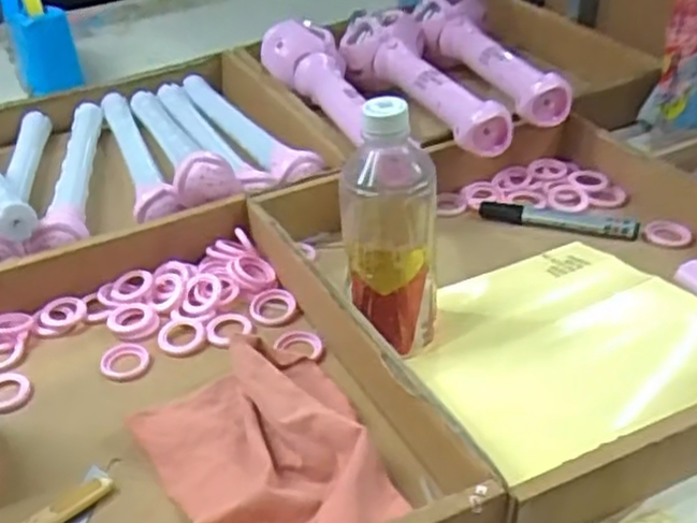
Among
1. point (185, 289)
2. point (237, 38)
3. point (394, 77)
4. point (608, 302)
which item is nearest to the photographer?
point (608, 302)

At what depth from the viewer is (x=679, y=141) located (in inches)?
30.27

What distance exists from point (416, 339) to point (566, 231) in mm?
209

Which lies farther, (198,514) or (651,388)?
(651,388)

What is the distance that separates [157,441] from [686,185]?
1.669 feet

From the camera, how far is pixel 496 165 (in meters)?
0.79

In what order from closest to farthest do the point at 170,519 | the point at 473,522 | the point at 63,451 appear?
1. the point at 473,522
2. the point at 170,519
3. the point at 63,451

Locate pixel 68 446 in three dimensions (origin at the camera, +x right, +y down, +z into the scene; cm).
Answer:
(-19.2, 12.7, 51.7)

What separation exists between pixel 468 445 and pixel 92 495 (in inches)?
9.18

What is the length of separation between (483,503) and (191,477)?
179 mm

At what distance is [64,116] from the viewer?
893 millimetres

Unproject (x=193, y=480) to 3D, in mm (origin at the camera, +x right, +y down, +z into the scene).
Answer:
(-96, 136, 472)

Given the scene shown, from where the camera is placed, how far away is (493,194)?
2.517ft

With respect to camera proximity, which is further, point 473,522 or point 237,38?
point 237,38

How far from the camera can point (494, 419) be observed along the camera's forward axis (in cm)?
56.3

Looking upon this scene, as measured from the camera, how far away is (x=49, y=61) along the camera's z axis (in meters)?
0.97

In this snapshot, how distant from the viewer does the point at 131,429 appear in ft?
1.68

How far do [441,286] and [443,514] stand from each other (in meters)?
0.28

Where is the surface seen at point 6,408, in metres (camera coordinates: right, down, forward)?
(-0.247, 0.106, 0.542)

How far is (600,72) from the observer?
1.00m

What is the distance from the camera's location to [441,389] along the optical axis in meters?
0.57

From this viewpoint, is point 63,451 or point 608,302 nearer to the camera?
point 63,451

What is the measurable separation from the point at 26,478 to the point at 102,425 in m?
0.06
